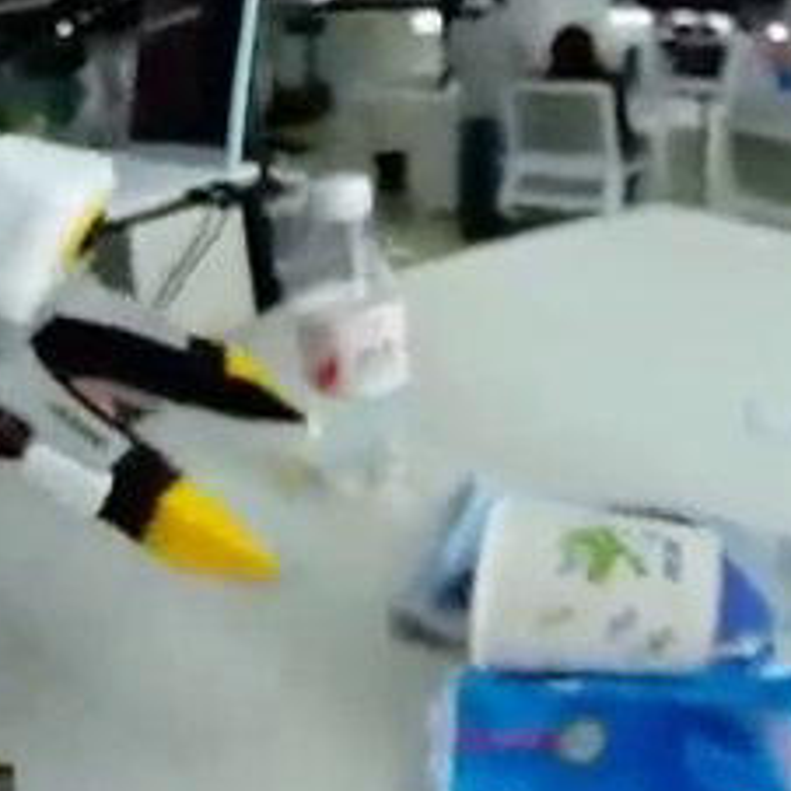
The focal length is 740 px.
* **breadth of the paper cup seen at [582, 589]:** 5 centimetres
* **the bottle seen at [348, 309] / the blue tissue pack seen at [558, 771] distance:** 25 centimetres
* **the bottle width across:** 6 centimetres
